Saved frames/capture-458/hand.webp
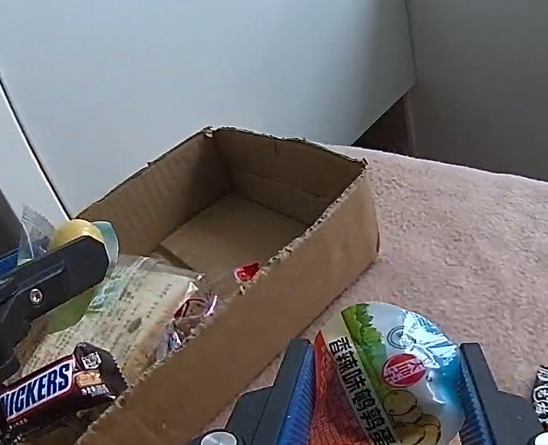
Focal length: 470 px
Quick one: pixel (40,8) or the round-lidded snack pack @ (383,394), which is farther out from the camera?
Pixel (40,8) lies farther out.
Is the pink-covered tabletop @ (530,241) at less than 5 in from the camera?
No
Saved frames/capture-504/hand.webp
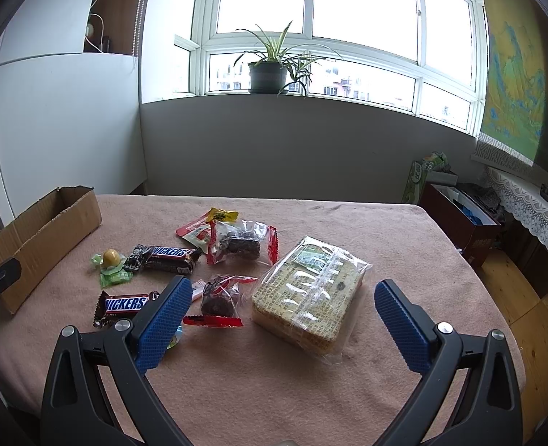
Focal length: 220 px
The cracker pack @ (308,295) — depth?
I'd estimate 7.0 in.
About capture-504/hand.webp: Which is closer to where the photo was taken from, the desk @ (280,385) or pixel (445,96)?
Looks like the desk @ (280,385).
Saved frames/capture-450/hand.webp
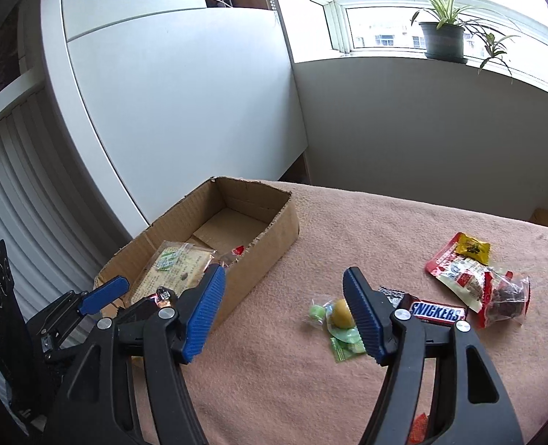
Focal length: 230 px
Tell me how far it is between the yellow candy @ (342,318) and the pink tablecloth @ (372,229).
Somewhere around 5.2 in.
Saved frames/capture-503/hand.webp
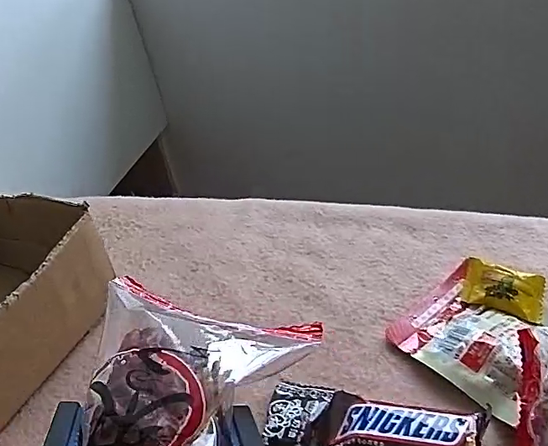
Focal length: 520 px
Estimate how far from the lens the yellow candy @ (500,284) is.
10.1 in.
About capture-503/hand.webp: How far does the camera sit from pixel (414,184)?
31.5 in from the camera.
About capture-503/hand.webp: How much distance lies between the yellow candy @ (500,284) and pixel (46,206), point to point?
Roughly 10.6 in in a straight line.
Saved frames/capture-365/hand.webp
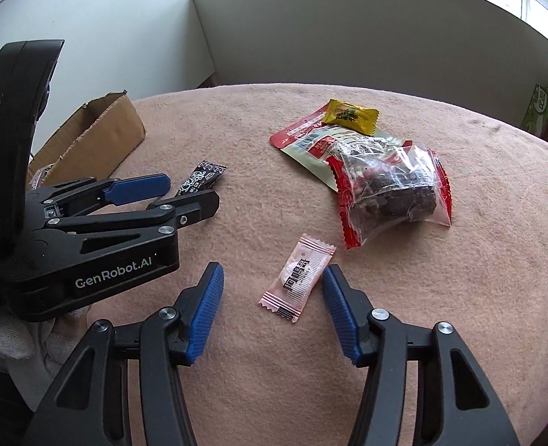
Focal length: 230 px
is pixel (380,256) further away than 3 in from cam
Yes
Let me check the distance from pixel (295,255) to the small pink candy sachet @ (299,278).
About 0.6 in apart.
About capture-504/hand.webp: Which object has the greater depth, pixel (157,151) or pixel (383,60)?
The more distant is pixel (383,60).
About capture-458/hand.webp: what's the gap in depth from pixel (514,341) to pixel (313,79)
Pixel (313,79) is farther by 14.4 in.
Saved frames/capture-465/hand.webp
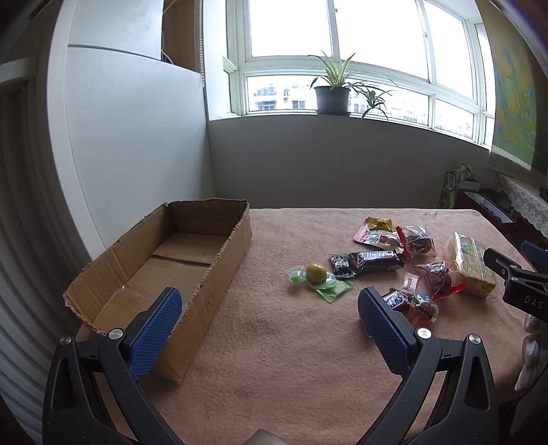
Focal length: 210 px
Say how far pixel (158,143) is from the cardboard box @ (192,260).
Straight line: 12.6 in.
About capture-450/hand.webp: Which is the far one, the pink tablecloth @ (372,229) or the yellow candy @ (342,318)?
It's the pink tablecloth.
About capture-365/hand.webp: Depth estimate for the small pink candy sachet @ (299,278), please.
Around 4.9 in.
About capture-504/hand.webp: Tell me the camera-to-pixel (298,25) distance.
40.2 in from the camera.
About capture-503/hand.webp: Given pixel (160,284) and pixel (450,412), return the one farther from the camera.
Looks like pixel (160,284).
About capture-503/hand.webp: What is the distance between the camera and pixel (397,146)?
It's about 30.4 in away.
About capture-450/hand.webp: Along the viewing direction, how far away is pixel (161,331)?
Maybe 2.6 in.
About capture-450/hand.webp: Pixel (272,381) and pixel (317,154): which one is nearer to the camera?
It's pixel (272,381).
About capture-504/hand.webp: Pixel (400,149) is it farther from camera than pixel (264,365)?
Yes
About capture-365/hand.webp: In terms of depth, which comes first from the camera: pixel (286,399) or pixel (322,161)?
Pixel (286,399) is the nearer one.
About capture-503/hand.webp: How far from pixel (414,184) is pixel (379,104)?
About 5.5 in apart.
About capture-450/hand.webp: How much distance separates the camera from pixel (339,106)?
It's about 24.7 in away.
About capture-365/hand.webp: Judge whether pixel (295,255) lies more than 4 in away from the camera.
Yes
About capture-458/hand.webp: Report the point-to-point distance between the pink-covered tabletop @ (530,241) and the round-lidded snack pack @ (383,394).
It comes to 8.2 in.
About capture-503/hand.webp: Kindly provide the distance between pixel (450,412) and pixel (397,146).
Roughly 24.2 in in a straight line.
